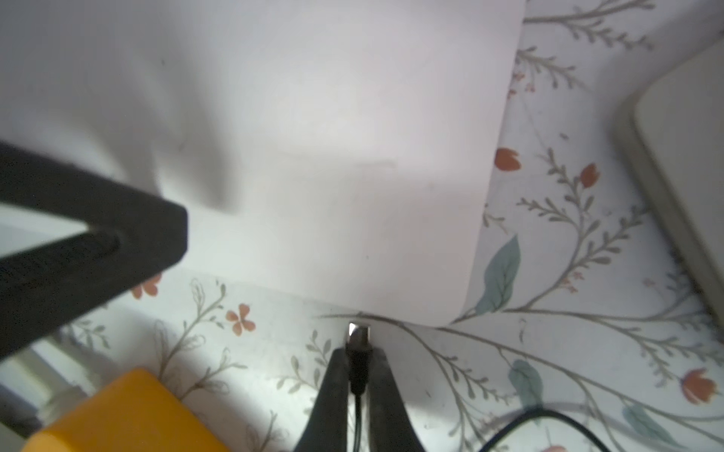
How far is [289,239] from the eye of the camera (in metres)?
0.09

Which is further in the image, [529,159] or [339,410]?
[529,159]

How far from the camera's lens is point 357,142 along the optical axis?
82mm

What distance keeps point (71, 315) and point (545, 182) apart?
0.448ft

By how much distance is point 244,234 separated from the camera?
92mm

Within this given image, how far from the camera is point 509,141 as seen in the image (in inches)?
3.50

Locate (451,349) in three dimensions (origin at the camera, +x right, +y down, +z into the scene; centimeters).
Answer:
(3.5, 4.5, 9.5)

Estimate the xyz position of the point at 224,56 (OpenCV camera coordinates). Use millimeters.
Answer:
(-43, -50, 82)

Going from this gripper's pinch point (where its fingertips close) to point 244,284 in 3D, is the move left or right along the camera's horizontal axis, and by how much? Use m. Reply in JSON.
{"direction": "left", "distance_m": 0.047}

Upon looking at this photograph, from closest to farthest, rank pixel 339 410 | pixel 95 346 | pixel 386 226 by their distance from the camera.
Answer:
pixel 339 410 → pixel 386 226 → pixel 95 346

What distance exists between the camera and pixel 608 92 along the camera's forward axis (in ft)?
0.28

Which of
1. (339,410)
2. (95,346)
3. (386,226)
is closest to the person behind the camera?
(339,410)

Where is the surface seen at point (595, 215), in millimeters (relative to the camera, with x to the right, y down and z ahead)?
(82, -2, 87)

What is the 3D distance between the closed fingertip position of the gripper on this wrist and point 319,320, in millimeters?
22

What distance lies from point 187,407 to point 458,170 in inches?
5.55

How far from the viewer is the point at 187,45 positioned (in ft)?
0.27

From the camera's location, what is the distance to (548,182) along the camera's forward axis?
0.09 meters

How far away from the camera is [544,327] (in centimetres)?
9.1

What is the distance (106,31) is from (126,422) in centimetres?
12.7

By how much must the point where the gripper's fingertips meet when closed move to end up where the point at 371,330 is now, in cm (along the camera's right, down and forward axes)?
(0.4, -1.1, 0.3)

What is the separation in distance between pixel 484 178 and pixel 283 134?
0.221ft

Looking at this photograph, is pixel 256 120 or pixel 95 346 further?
pixel 95 346

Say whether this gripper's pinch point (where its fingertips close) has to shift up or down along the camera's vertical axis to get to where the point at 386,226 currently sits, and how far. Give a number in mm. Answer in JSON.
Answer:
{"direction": "up", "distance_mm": 49}

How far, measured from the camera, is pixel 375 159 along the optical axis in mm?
83

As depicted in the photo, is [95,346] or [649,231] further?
[95,346]

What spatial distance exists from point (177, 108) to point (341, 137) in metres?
0.06

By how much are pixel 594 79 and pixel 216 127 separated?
0.13 metres
